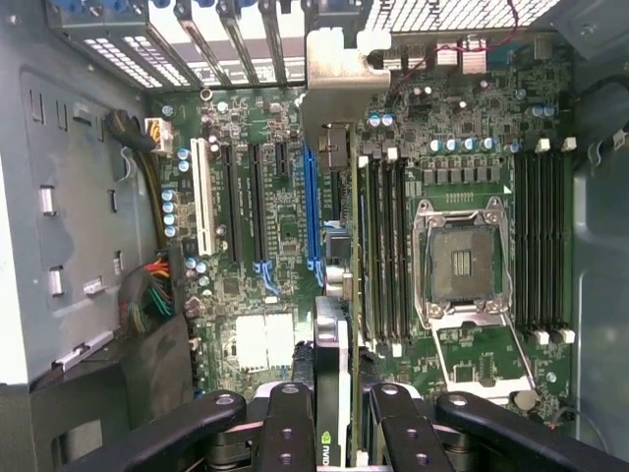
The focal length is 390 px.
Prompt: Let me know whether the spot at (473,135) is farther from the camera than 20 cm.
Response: Yes

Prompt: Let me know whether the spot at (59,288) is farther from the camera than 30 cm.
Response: No

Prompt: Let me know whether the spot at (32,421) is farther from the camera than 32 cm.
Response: No

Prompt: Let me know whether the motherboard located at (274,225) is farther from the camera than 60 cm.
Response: No

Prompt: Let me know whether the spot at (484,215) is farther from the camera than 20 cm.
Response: Yes

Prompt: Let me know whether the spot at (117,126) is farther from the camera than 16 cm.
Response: Yes

